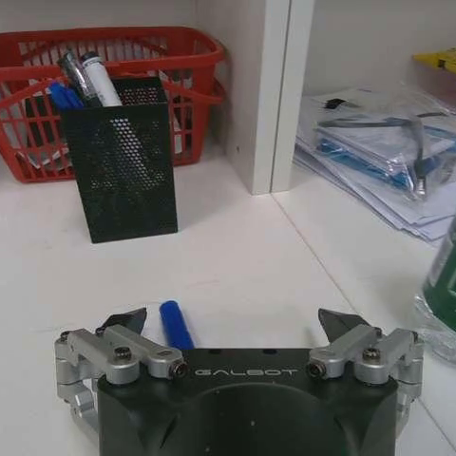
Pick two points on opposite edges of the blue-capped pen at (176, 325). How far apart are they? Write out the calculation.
Real size ≈ 1.4 cm
Endpoints: (163, 330), (185, 322)
Apparent size = sqrt((185 - 163)^2 + (330 - 322)^2) = 23 px
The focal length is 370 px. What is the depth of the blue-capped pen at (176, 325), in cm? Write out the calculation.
Distance from the camera = focal length * real size / apparent size = 370 * 1.4 / 23 = 22.5 cm
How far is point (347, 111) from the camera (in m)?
0.420
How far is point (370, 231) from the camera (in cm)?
31.7
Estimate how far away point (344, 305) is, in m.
0.251
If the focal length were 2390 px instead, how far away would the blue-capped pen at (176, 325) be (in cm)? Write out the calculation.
Distance from the camera = focal length * real size / apparent size = 2390 * 1.4 / 23 = 145.5 cm
